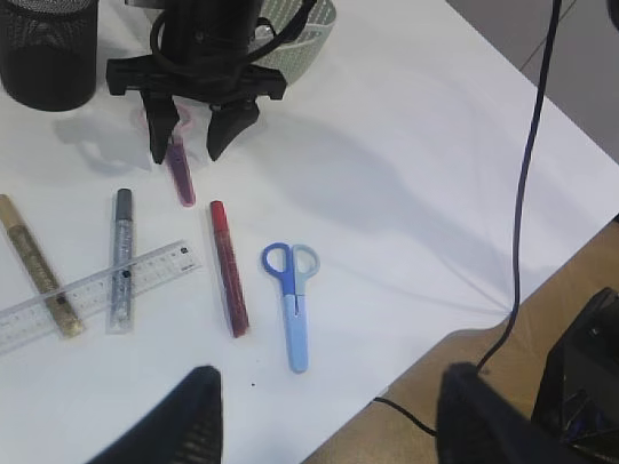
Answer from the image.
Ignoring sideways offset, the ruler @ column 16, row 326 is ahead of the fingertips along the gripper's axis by 25 cm.
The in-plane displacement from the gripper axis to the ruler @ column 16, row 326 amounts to 22 cm left and 11 cm down.
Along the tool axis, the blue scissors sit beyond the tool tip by 35 cm.
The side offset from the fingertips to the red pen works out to 9 cm left.
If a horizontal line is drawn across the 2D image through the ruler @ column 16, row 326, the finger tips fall below it.
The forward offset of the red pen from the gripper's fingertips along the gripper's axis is 35 cm.
